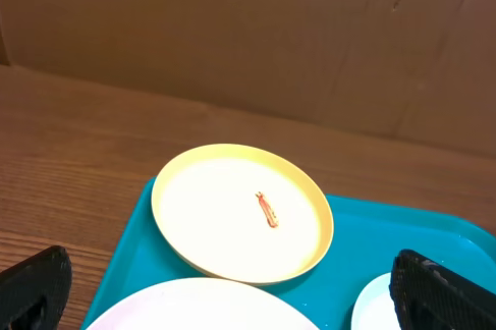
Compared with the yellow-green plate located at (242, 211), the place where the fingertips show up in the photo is lower.
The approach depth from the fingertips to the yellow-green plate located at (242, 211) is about 22 cm.
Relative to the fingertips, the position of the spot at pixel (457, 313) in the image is lower.
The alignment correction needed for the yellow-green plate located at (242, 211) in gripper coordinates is 1 cm to the right and 15 cm down.
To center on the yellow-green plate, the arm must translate right.
